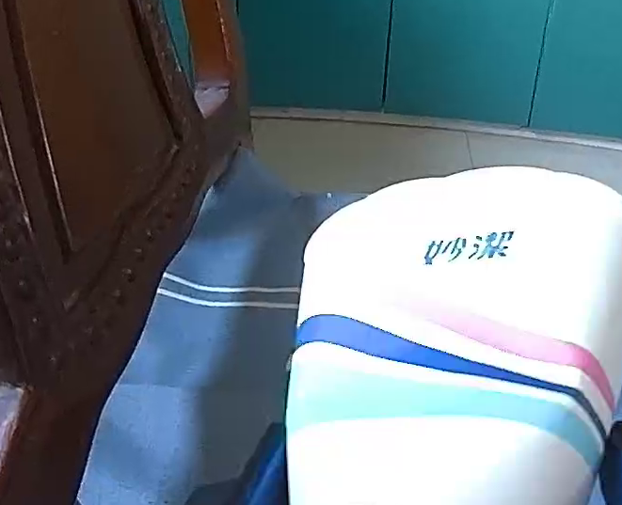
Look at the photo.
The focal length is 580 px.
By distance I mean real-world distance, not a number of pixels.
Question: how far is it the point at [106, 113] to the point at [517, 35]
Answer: 56.4in

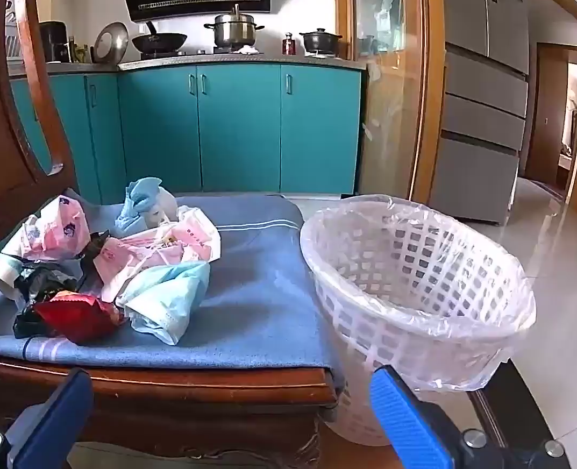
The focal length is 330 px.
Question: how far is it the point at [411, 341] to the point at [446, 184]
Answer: 66.0in

